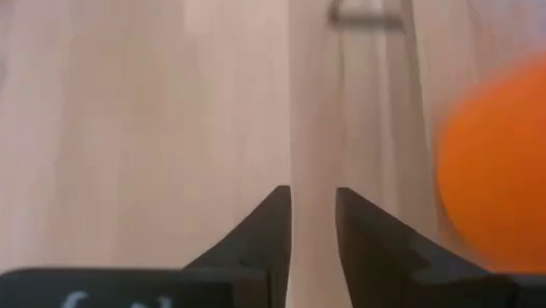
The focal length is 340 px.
depth of the spot at pixel (315,123) (cm) = 29.1
front-most of the spot at pixel (429,270), the spot at pixel (107,43) = spot at pixel (429,270)
the spot at pixel (374,103) distance to camera (cm) = 29.8
the spot at pixel (374,103) → the spot at pixel (107,43) length (cm) = 23.8
distance the spot at pixel (104,160) to the spot at pixel (397,140) (cm) = 24.7
lens-to-spot at pixel (104,160) distance (cm) = 27.1
